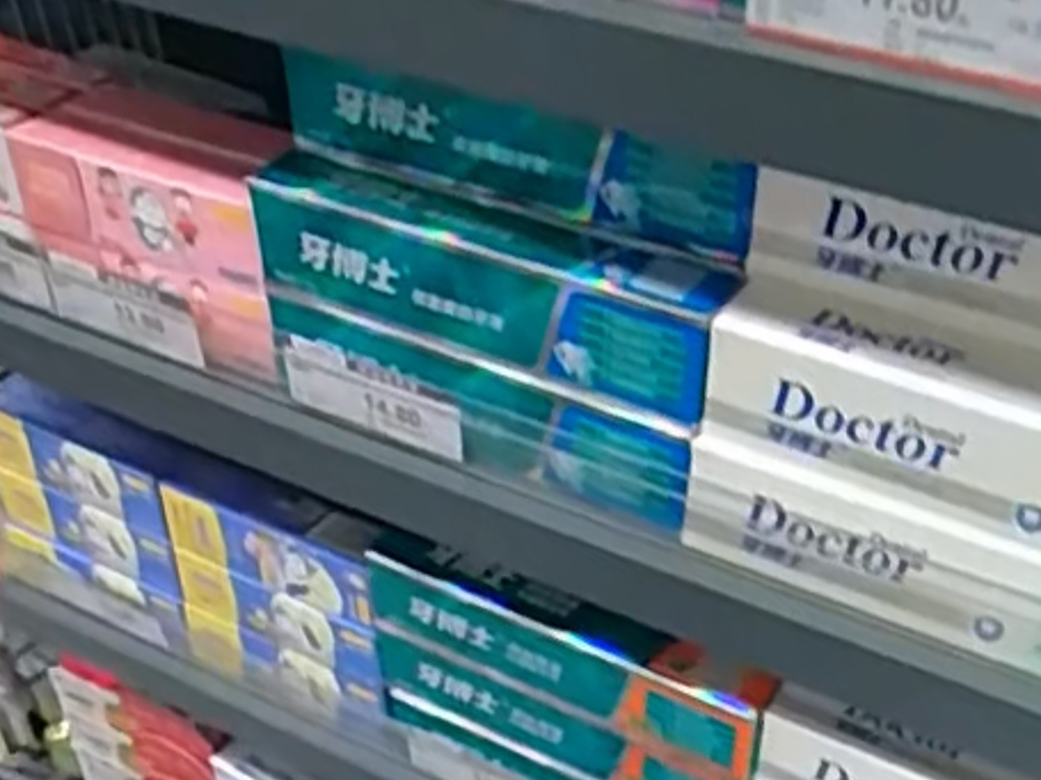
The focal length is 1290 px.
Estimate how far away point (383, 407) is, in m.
0.60
